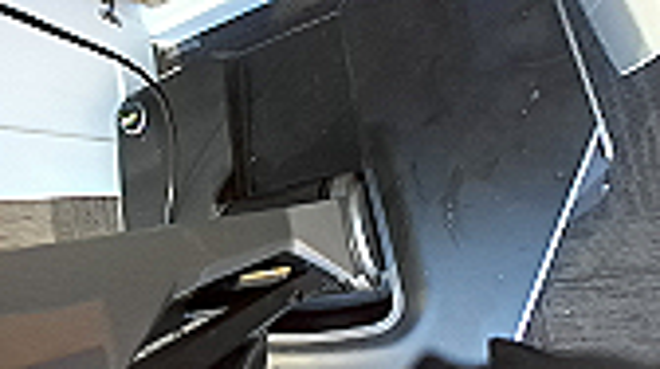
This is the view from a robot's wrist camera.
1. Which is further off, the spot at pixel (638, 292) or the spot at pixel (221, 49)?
I think the spot at pixel (221, 49).
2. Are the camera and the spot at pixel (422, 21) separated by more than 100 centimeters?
No.
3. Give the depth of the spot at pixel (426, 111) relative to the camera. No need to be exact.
Approximately 40 centimeters.
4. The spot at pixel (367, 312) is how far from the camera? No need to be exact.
Looks like 42 centimeters.
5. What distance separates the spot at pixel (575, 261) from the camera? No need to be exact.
It's 60 centimeters away.
